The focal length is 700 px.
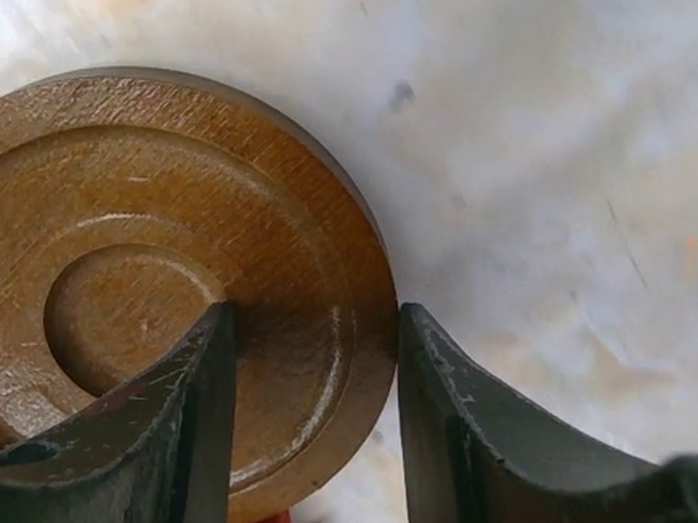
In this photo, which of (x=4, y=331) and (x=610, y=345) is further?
(x=610, y=345)

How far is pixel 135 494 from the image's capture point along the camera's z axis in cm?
6.5

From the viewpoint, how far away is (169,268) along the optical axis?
0.14 m

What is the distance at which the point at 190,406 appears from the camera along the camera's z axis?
0.10 metres

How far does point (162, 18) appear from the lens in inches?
5.08

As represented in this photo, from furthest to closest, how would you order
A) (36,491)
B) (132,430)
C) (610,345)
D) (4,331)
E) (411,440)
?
(610,345), (4,331), (411,440), (132,430), (36,491)

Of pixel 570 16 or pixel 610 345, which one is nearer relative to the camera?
pixel 570 16

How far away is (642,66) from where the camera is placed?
5.38 inches

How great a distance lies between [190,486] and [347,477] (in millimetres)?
97

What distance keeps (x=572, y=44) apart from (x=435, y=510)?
9.1 cm

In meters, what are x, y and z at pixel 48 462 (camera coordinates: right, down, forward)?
(-0.030, 0.020, 0.070)

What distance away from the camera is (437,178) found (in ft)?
0.47

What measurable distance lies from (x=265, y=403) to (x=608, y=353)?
0.265ft

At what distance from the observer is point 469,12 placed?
131 millimetres

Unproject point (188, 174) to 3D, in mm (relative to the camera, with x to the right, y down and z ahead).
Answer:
(-31, -17, 132)

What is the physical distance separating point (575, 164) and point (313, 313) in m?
0.06

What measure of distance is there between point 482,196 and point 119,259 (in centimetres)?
7.6

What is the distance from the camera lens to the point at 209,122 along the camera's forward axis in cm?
12.9

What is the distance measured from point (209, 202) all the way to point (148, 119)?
0.064ft

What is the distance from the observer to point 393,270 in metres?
0.15

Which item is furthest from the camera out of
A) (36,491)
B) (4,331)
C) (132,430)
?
(4,331)

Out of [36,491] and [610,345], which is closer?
[36,491]

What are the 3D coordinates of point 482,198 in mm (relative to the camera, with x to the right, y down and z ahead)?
(28, -14, 147)
